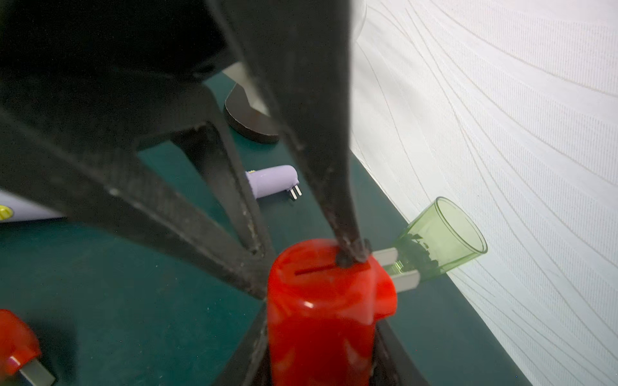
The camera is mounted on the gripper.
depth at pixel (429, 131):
18in
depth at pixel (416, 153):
19in
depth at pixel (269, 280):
3in
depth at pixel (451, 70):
16in
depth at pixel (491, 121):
15in
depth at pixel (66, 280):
7in
